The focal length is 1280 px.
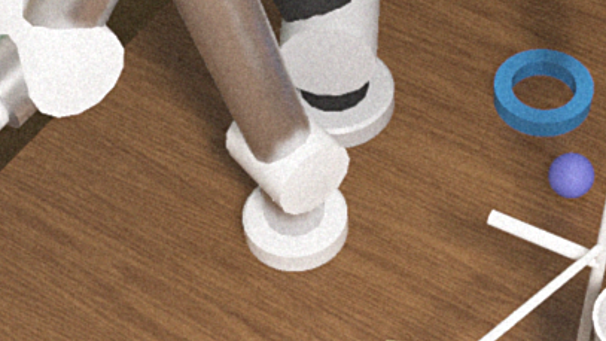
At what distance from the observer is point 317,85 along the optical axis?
1.408 meters

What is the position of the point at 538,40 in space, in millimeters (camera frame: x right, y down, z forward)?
(288, -159, 1563)

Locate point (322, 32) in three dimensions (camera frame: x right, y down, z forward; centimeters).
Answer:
(2.0, -14.4, 134.2)

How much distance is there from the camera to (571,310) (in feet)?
4.344

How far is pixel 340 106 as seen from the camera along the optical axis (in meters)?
1.460

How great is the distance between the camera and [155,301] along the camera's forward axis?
1.366m

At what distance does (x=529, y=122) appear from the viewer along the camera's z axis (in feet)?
4.782

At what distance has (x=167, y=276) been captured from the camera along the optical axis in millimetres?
1385

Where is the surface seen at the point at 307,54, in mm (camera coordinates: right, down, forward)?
(5, -124, 1370)

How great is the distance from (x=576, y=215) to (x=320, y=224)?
11.18 inches

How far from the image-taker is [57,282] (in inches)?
54.74

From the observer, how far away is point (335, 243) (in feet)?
4.489

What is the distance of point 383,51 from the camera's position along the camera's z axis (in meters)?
1.569
